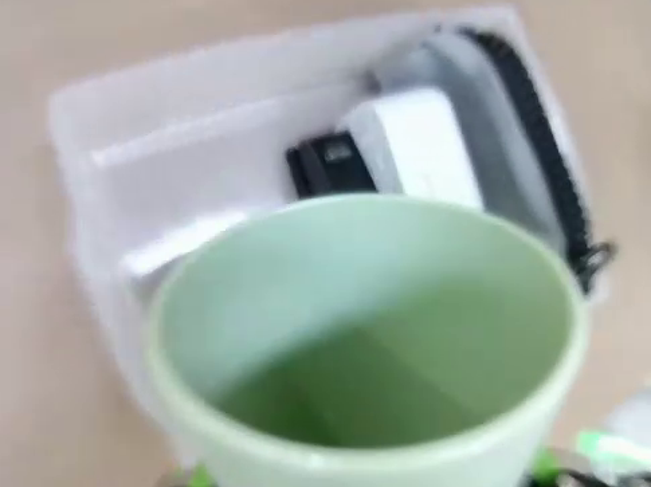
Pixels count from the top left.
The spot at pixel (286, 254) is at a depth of 4.7 inches.
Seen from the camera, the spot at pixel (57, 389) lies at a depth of 9.6 inches.
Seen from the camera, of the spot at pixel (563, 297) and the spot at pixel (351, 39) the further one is the spot at pixel (351, 39).
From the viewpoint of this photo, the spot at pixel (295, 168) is 11.4 inches away.
